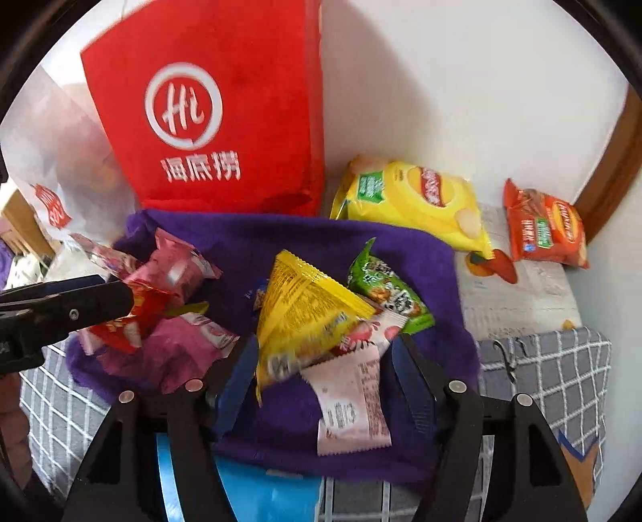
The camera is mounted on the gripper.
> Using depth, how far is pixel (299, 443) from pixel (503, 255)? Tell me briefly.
A string stretched from pixel (299, 443) to pixel (503, 255) would measure 30.7 centimeters.
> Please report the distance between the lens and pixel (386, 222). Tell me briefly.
Measured from the camera, pixel (386, 222) is 23.5 centimeters away.
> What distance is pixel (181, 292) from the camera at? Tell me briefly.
Pixel (181, 292) appears at a camera distance of 17.5 centimeters.
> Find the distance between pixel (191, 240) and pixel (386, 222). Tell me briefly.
The direct distance between pixel (191, 240) and pixel (386, 222) works out to 21.1 centimeters.
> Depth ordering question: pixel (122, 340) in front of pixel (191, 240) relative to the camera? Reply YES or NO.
YES.
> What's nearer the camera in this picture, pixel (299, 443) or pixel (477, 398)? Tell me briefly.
Between pixel (299, 443) and pixel (477, 398), the lens is nearest to pixel (477, 398).
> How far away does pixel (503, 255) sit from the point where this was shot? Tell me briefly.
In this image, the depth of pixel (503, 255) is roughly 25.9 centimeters.
